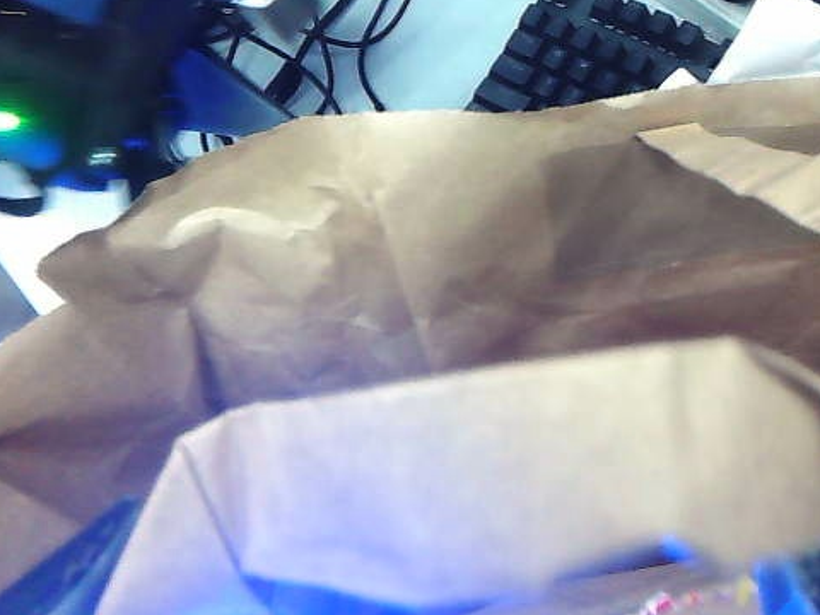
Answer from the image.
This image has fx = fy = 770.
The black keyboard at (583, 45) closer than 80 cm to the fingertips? Yes
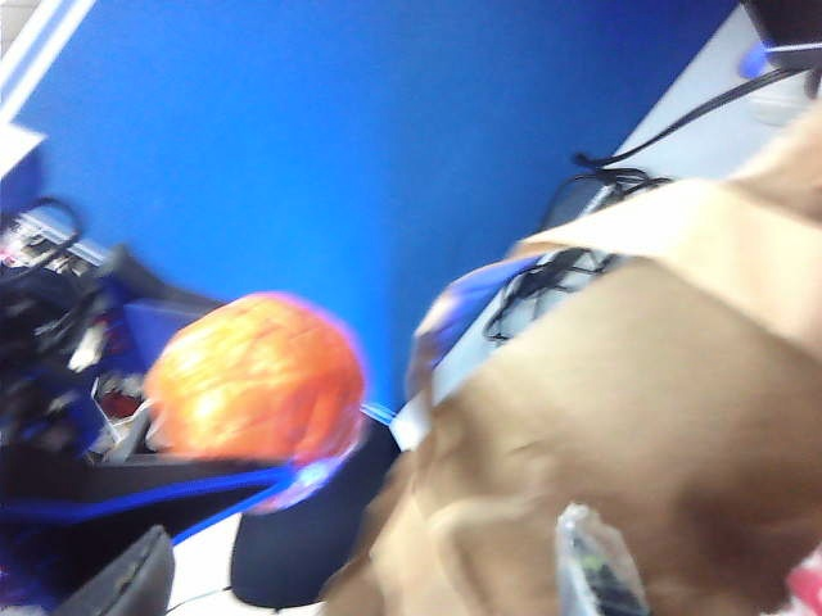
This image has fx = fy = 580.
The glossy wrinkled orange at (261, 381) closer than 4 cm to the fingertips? No
